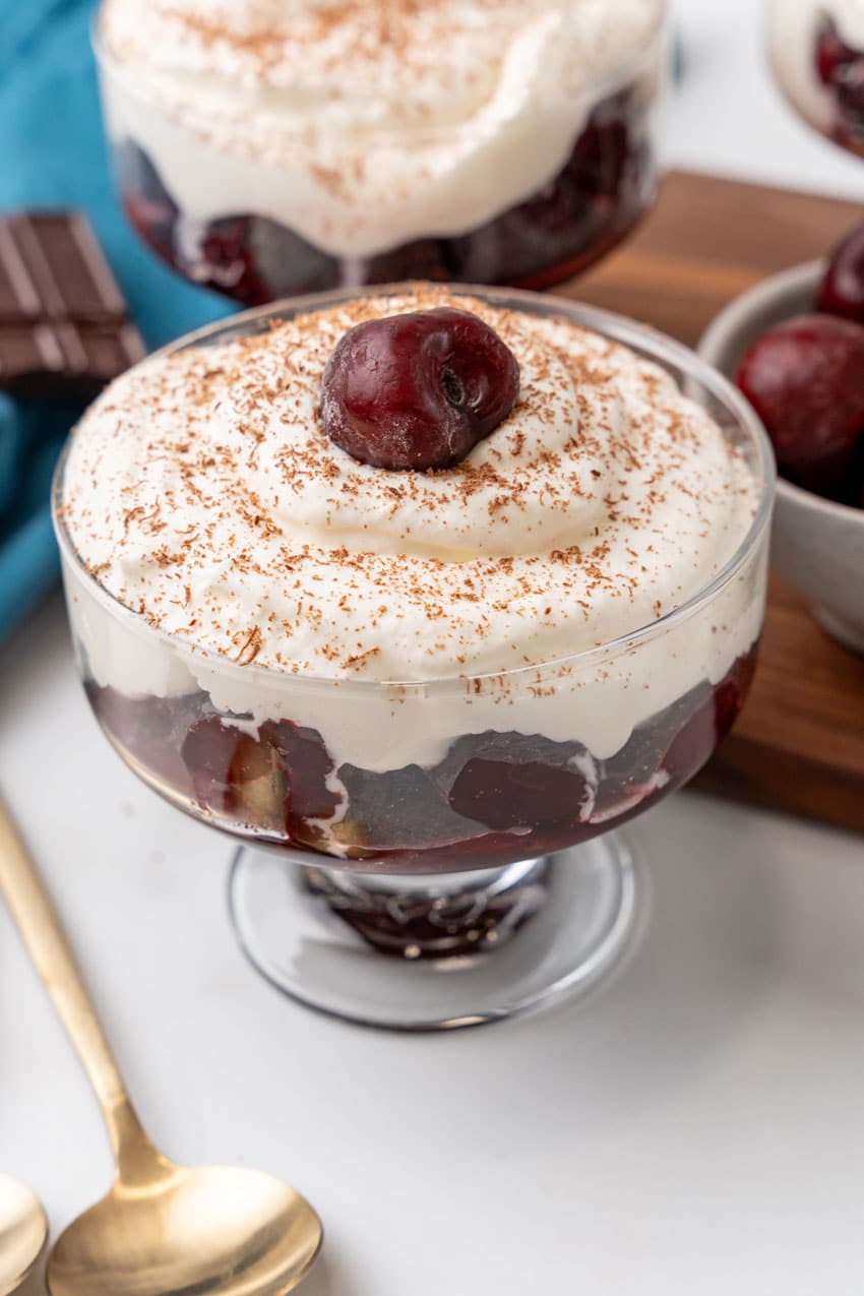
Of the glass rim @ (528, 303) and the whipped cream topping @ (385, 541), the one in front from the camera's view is the whipped cream topping.
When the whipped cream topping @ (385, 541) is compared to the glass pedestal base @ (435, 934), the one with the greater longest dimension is the whipped cream topping.
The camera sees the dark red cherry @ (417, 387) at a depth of 30cm.
